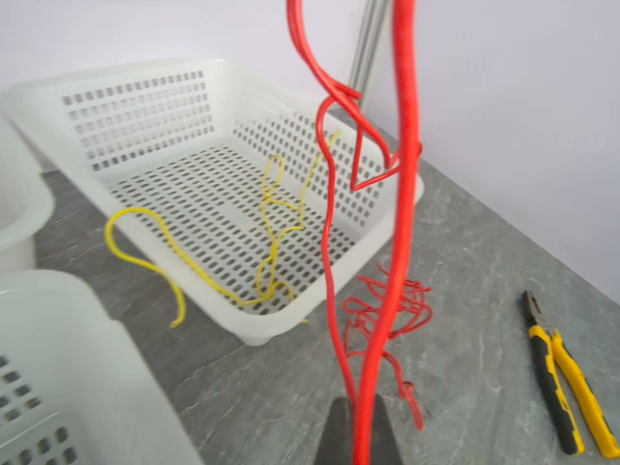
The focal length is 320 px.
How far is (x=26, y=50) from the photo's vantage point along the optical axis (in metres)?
0.382

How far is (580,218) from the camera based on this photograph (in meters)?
0.475

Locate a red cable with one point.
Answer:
(402, 199)

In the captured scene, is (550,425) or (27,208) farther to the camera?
(550,425)

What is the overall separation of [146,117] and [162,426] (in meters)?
0.362

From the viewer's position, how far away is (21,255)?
0.251 meters

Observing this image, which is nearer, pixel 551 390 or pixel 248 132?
pixel 551 390

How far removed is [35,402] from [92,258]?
0.131 m

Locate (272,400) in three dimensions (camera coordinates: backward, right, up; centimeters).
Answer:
(-27.9, -3.0, -13.3)

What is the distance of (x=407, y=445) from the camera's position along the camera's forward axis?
0.269m

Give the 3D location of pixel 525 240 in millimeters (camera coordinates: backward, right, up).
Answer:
(-481, 351, -13)

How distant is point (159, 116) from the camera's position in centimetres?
43.7

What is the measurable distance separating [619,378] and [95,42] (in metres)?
0.720

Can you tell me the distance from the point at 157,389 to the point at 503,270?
43.3 cm

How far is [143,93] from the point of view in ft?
1.357

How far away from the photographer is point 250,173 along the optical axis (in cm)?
46.6

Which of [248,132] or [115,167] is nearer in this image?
[115,167]

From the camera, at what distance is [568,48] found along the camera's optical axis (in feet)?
1.382
